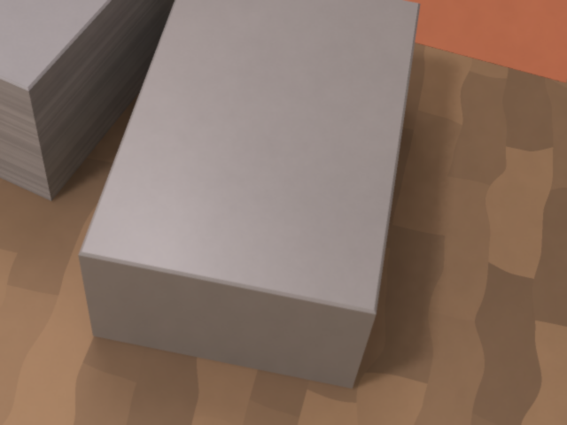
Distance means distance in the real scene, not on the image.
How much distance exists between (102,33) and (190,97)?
0.042m

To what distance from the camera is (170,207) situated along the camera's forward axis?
0.900ft

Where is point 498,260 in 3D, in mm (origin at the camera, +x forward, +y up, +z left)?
(333, -17, -77)

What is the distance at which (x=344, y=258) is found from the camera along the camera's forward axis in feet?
0.881

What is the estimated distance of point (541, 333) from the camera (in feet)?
1.039

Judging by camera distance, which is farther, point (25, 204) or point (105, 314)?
point (25, 204)

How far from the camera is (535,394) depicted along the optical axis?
303mm

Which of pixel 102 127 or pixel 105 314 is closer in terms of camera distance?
pixel 105 314

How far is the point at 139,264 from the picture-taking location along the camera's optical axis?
26.2cm

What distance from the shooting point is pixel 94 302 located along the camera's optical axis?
28.4 centimetres

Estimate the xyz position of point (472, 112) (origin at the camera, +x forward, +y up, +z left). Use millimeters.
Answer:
(374, 40, -76)

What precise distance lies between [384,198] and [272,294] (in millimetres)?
48

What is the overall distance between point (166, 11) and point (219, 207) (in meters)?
0.115

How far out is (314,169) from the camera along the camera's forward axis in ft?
0.941

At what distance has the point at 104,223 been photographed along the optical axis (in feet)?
0.883

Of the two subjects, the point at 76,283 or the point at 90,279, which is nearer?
the point at 90,279

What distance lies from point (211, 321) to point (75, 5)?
0.115 metres
